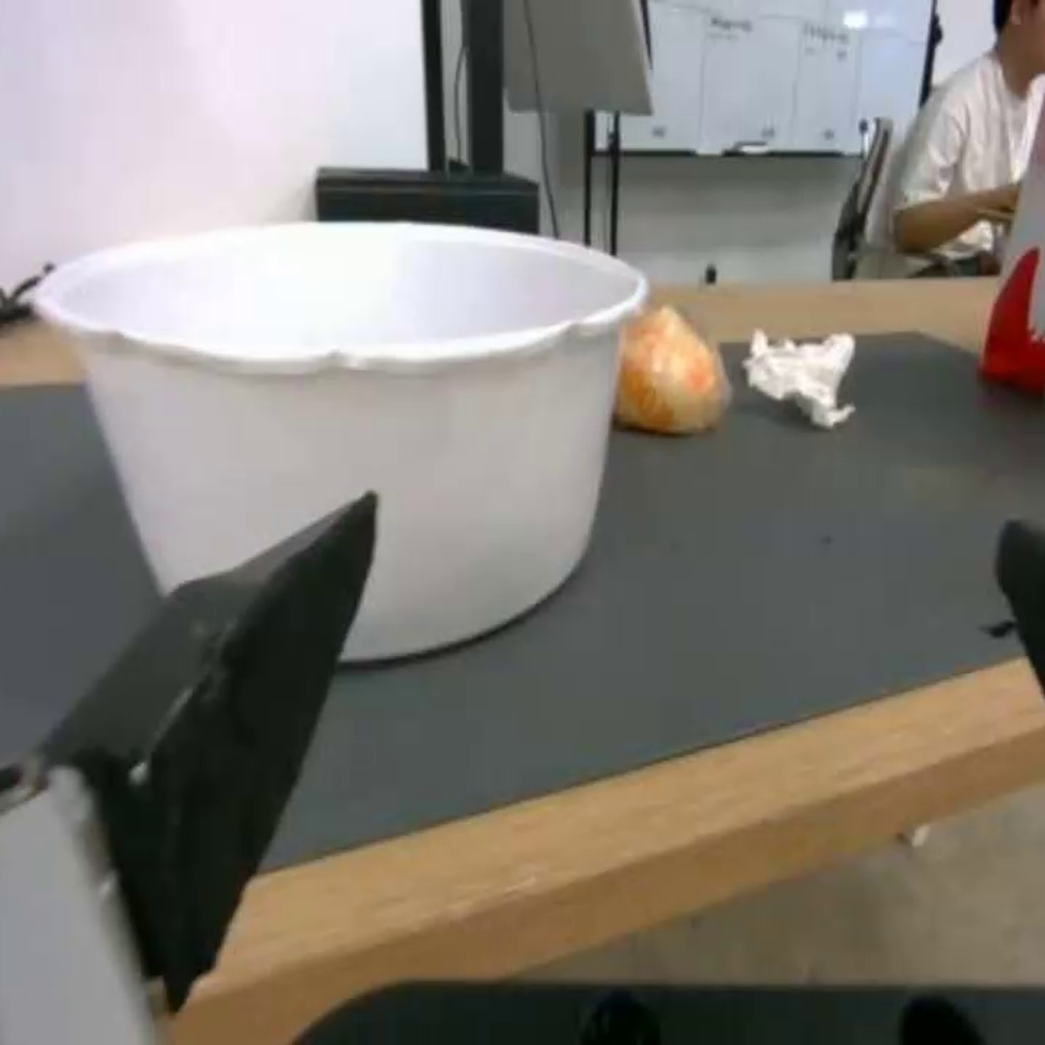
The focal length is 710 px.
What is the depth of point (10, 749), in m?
0.210
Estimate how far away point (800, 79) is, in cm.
306.6
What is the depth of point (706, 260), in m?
3.289
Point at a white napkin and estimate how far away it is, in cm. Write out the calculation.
Position in the image: (804, 375)
Opposite edges: (747, 378), (839, 381)
Span in the image = sqrt((839 - 747)**2 + (381 - 378)**2) = 92 px
Physical span ~ 6.4 cm
Distance = focal length * physical span / span in the image = 710 * 6.4 / 92 = 49.4 cm
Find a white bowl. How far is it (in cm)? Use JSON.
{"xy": [282, 372], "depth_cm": 19.1}
